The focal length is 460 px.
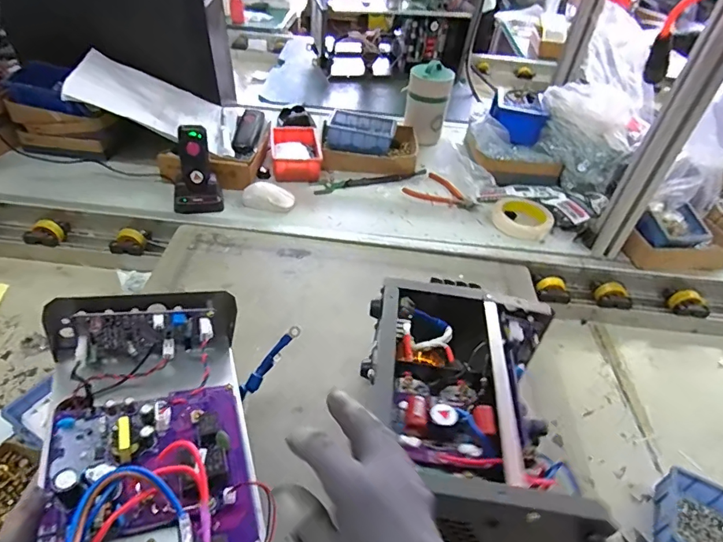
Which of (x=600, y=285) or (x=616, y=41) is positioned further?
(x=616, y=41)

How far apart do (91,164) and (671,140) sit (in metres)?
0.98

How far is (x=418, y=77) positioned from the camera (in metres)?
1.00

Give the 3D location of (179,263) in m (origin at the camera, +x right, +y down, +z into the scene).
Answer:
(-0.288, -0.012, 0.711)

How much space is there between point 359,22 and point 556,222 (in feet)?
2.80

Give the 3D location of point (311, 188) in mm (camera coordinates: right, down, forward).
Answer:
(-98, -161, 891)

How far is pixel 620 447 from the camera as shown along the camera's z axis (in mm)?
637

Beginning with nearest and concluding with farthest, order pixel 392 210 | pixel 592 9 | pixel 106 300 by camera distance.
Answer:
pixel 106 300
pixel 392 210
pixel 592 9

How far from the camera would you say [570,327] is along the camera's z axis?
79.1cm

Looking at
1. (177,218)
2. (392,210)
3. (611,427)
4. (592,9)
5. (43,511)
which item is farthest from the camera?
(592,9)

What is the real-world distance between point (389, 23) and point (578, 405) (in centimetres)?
114.8

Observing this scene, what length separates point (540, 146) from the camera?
0.97 m

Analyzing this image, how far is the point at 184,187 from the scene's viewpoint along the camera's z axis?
0.78 meters

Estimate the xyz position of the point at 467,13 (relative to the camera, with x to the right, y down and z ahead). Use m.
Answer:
(0.294, -0.719, 1.311)

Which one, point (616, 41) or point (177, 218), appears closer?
point (177, 218)

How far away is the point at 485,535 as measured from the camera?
37.5 cm

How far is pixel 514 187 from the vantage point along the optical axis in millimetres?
953

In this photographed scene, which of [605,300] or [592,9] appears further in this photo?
[592,9]

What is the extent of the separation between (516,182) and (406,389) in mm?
651

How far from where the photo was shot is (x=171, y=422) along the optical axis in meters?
0.36

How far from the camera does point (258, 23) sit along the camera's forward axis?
1.67 m

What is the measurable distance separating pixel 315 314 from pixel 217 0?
0.71m

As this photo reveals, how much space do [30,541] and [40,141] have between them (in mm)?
823
